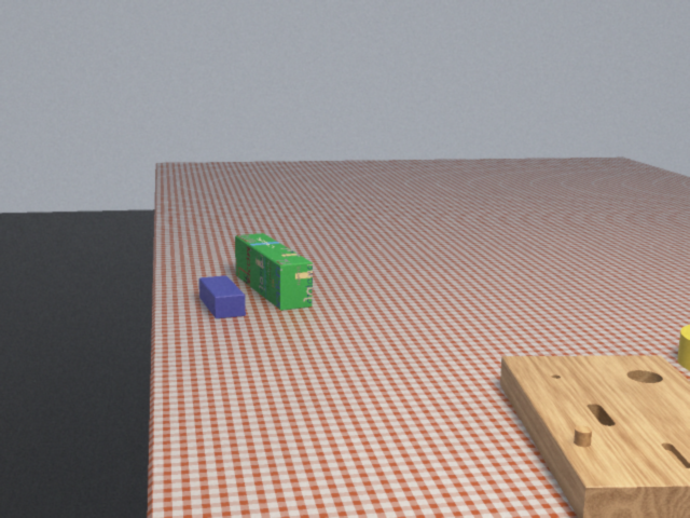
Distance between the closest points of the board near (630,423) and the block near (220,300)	201mm
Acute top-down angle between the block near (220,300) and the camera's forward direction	21 degrees
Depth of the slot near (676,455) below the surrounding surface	3mm
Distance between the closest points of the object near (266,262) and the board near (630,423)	184mm
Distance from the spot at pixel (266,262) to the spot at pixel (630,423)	317mm
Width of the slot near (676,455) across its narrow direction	5mm
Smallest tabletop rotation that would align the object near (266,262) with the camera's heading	25 degrees
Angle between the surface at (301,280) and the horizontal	90 degrees
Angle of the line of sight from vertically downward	76 degrees
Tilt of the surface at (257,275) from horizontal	90 degrees
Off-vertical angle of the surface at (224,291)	88 degrees
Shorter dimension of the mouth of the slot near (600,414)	7mm
